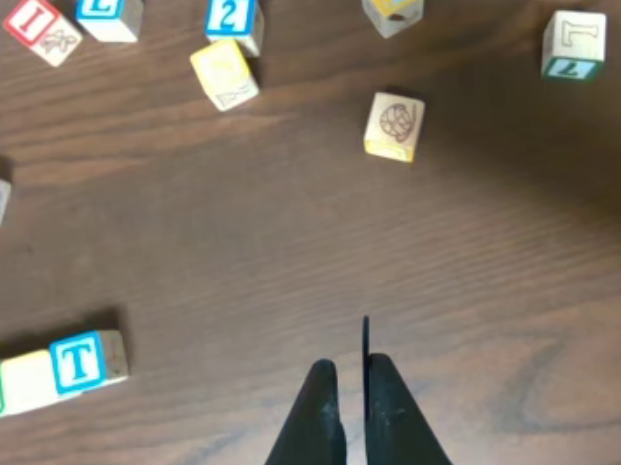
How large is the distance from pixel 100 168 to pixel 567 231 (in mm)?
301

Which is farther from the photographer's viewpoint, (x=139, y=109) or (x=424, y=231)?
(x=139, y=109)

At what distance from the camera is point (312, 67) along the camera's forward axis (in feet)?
1.23

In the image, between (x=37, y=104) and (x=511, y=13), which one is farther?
(x=37, y=104)

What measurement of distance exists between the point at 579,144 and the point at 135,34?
30.3cm

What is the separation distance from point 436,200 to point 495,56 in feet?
0.34

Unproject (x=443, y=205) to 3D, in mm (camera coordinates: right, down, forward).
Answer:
(83, -17, 349)

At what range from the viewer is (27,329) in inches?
14.66

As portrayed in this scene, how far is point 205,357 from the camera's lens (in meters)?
0.35

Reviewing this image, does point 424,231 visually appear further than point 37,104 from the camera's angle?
No

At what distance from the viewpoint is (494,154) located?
350 millimetres

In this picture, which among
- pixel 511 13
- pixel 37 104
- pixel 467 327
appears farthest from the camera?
pixel 37 104

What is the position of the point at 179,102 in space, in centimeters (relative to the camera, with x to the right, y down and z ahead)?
(-8.8, -8.8, 38.2)

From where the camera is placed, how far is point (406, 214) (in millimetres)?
351

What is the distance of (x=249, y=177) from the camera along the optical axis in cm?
36.8

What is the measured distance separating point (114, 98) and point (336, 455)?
365 mm

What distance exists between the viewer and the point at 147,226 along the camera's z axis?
14.64 inches

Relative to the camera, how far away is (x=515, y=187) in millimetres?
345

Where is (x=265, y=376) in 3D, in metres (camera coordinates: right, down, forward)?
(-0.027, 0.086, 0.348)

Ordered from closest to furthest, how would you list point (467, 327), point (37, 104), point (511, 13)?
point (467, 327)
point (511, 13)
point (37, 104)

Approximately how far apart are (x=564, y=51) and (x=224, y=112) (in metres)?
0.22

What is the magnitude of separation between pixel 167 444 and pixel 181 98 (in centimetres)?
21.9

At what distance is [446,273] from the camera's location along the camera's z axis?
13.49 inches
